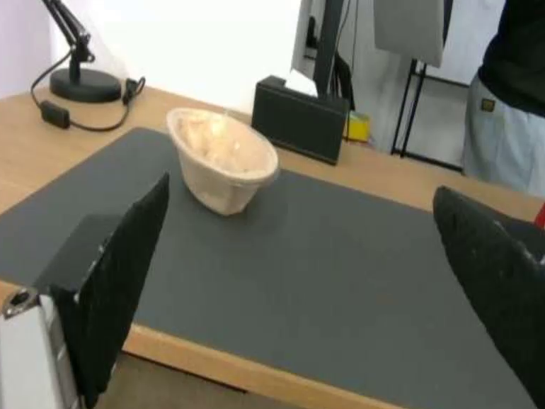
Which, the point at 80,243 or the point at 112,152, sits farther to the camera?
the point at 112,152

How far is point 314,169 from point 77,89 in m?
0.510

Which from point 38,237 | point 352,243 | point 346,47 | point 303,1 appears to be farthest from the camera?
point 346,47

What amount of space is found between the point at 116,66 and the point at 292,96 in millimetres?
535

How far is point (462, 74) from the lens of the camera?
267.1cm

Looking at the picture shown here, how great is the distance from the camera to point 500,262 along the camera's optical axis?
99 millimetres

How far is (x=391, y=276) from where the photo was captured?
0.453 meters

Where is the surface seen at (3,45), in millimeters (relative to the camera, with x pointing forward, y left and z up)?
(932, 741, 330)

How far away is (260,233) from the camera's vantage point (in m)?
0.469

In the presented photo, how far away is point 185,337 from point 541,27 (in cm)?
128.2

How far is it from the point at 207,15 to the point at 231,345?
728mm

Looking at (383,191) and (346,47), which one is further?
(346,47)

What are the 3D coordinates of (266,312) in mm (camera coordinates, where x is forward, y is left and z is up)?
(358, 6, -84)

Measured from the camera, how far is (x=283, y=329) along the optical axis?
0.346 m

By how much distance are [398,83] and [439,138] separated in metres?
0.524

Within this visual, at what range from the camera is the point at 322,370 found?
1.046 ft

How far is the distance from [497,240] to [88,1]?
3.493 ft

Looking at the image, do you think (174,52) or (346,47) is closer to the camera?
(174,52)

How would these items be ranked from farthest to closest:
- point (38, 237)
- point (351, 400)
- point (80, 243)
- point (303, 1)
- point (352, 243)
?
1. point (303, 1)
2. point (352, 243)
3. point (38, 237)
4. point (351, 400)
5. point (80, 243)

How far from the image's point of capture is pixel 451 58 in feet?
8.727

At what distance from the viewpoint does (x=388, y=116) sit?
324.8cm

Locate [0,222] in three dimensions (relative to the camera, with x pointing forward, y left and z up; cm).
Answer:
(37.3, 29.9, -1.5)

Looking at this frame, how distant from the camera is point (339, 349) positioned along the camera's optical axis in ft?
1.117
